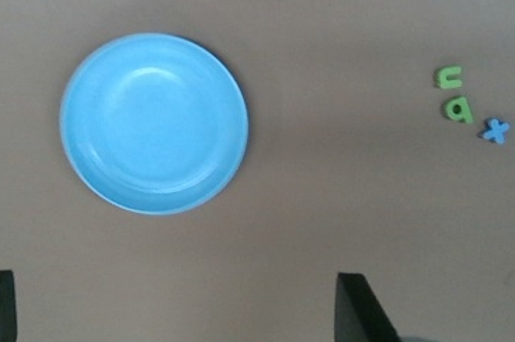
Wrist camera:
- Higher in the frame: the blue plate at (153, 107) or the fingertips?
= the blue plate at (153, 107)
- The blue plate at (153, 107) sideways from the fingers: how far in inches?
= left: 2.0
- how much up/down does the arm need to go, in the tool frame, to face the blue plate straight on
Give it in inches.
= up: 0.6
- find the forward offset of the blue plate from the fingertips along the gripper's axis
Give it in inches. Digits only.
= 17.3
